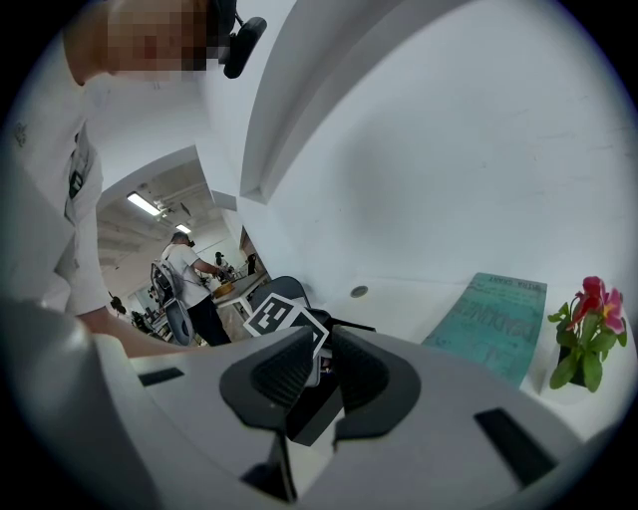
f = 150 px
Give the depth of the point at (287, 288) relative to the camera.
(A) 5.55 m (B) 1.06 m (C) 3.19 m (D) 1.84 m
B
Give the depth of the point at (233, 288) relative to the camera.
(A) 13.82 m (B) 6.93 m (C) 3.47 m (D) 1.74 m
D
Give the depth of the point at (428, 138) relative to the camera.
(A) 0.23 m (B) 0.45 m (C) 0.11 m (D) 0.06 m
A
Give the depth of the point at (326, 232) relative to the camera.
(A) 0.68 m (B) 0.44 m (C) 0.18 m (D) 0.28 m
A
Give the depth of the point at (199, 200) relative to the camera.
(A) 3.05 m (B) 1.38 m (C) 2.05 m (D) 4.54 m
A
